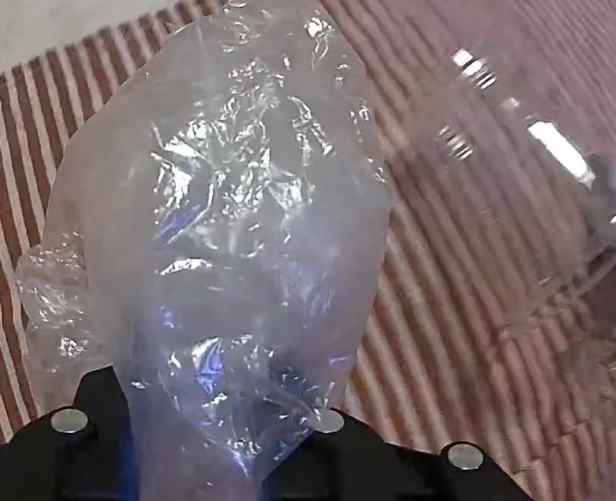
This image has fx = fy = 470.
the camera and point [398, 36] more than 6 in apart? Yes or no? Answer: yes
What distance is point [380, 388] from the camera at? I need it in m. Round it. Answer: Roughly 0.15 m from the viewpoint.
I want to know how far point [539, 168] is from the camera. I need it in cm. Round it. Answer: Maybe 18 cm.
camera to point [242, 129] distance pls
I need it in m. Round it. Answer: It's 0.09 m away.
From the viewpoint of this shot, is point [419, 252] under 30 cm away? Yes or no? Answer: yes
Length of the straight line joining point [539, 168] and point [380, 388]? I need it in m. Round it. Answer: Estimated: 0.11 m.
